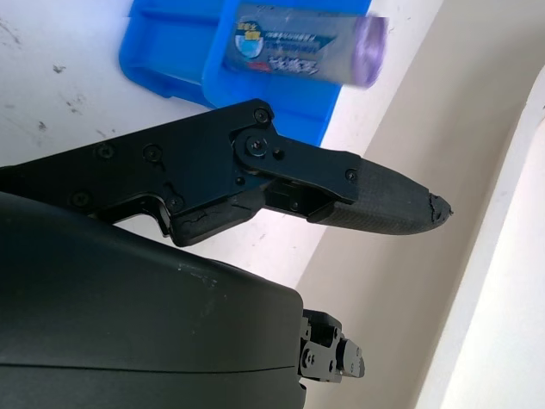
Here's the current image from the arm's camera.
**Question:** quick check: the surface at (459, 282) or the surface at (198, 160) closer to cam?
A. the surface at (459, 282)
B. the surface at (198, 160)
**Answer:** B. the surface at (198, 160)

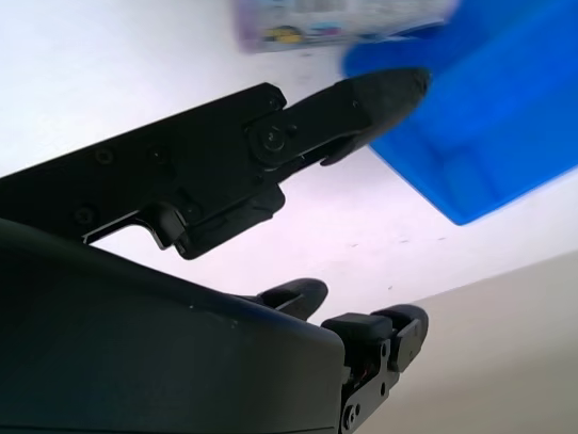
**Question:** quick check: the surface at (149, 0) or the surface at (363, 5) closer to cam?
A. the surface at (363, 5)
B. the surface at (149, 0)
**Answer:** A. the surface at (363, 5)

